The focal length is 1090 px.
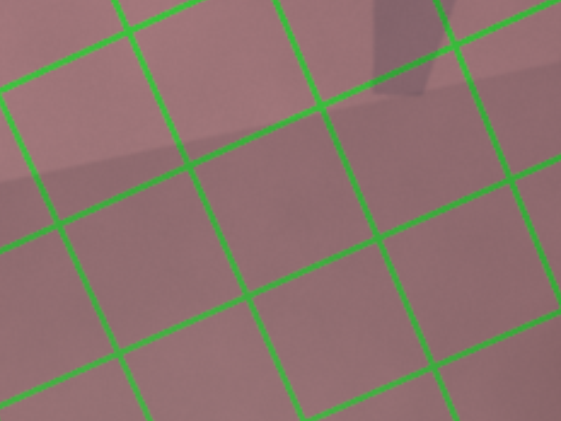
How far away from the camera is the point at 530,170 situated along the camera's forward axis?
0.215 meters

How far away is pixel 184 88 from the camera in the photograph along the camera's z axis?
211 mm

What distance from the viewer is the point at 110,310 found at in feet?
0.699

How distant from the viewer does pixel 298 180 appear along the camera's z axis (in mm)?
213

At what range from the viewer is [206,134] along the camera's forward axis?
0.212 meters

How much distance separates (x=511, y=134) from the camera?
0.215 metres

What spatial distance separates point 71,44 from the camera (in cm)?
21.0

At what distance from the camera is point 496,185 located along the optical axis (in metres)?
0.215
